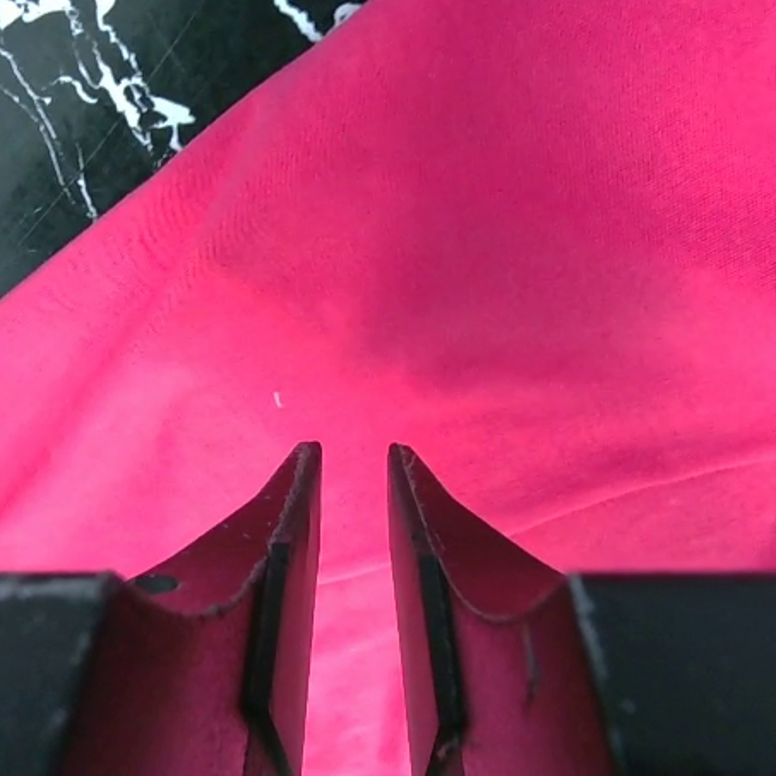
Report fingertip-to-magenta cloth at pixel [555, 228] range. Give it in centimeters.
6.6 centimetres.
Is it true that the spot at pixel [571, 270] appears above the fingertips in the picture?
Yes.
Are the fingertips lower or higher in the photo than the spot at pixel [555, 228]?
Lower.
